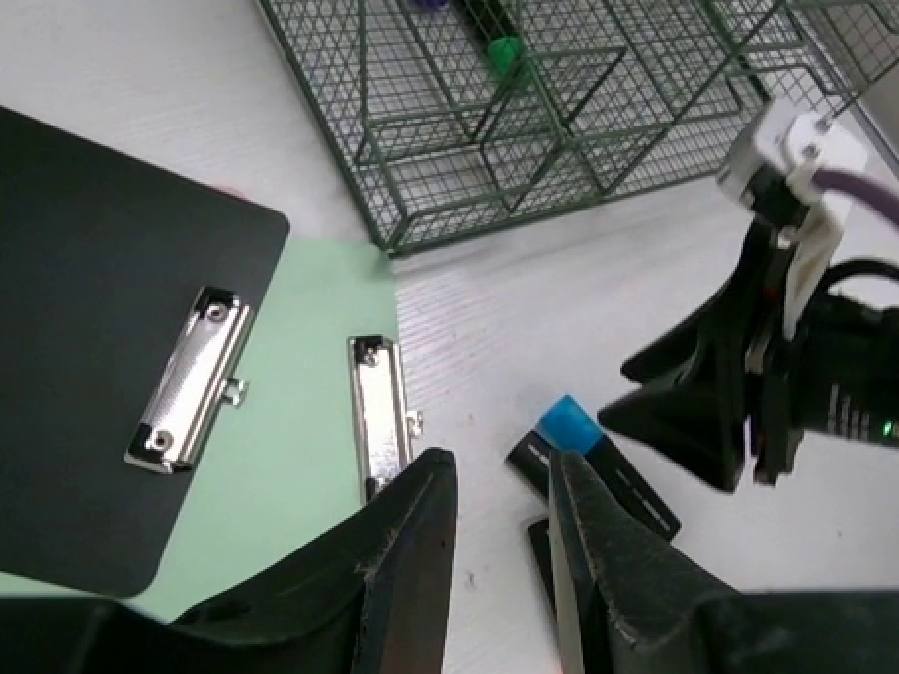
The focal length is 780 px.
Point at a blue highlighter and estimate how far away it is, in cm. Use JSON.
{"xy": [570, 423], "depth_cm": 44.8}
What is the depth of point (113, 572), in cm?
33.9
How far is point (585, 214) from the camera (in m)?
0.538
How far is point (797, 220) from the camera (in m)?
0.275
